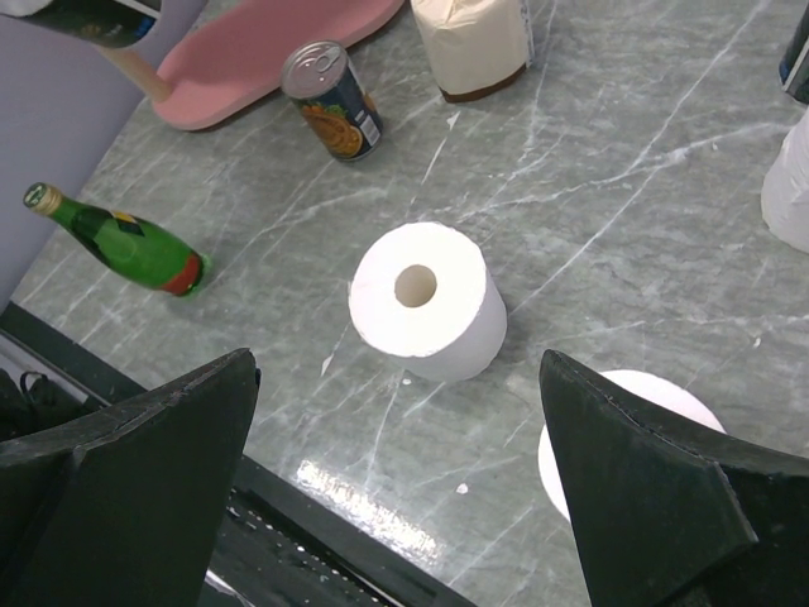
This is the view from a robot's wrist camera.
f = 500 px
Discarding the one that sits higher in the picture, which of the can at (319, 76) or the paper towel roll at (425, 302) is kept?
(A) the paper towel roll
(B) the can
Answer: (A) the paper towel roll
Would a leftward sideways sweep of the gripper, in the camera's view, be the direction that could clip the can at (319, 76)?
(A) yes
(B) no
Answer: (A) yes
